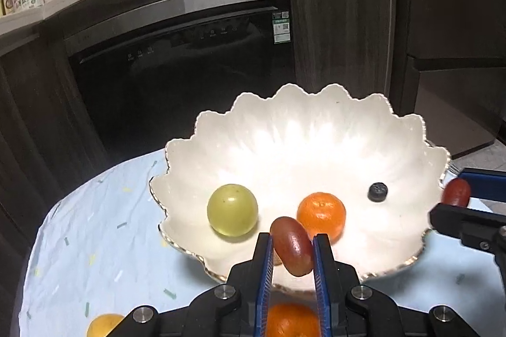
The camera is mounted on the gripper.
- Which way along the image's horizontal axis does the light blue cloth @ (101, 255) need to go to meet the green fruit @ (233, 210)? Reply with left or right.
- right
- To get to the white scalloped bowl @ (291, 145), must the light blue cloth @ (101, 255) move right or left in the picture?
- right
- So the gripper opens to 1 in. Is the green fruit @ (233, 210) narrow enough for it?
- no
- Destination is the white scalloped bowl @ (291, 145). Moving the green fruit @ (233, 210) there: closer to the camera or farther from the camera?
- farther
